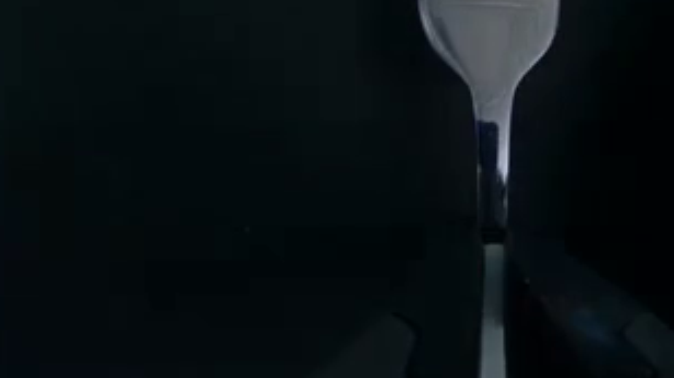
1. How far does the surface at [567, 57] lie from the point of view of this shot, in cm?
12.8 centimeters
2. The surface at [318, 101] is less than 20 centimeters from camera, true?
yes
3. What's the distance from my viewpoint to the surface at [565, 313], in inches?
2.9 inches
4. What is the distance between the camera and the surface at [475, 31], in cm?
10.4 centimeters
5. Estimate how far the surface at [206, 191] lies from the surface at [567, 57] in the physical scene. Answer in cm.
7.0 centimeters
